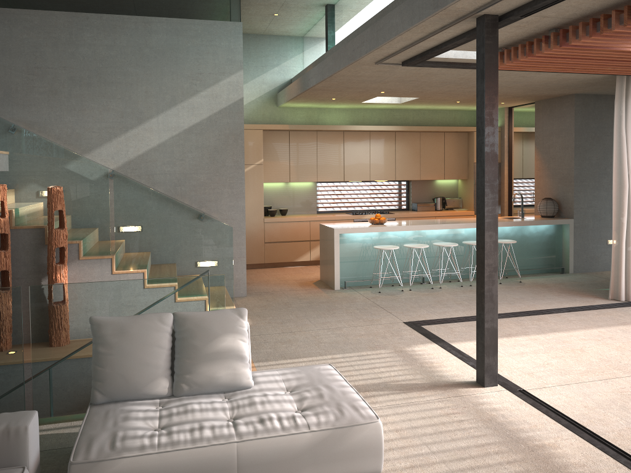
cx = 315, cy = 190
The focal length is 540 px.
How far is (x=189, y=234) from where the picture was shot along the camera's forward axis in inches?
239

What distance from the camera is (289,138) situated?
1000cm

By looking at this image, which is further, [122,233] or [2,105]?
[2,105]

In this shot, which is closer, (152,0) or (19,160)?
(19,160)

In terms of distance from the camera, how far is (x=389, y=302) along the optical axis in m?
7.18

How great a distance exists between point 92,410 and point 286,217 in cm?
677

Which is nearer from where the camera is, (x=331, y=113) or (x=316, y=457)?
(x=316, y=457)

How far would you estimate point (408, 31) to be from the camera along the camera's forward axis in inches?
187

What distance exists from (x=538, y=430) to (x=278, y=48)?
26.9ft

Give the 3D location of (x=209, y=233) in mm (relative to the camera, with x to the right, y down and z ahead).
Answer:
(-1196, 476, 6128)

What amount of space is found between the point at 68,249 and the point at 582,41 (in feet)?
17.1

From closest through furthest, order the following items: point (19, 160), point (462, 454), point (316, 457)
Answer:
point (316, 457)
point (462, 454)
point (19, 160)

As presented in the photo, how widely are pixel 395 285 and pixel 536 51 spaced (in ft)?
14.3

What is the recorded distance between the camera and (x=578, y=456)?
10.8 ft

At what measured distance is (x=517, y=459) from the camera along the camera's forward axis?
10.7 ft

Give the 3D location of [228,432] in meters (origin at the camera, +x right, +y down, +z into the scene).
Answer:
(-0.45, 1.25, 2.81)

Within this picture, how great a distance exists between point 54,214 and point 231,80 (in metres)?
2.93

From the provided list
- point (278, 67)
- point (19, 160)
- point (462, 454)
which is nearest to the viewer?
point (462, 454)

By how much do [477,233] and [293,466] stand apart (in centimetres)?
239

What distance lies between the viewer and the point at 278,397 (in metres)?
3.23

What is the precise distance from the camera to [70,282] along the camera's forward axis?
569 cm

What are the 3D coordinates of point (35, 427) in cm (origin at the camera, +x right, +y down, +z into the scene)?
(-136, 115, 264)

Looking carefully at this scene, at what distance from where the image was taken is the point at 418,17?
4454 millimetres
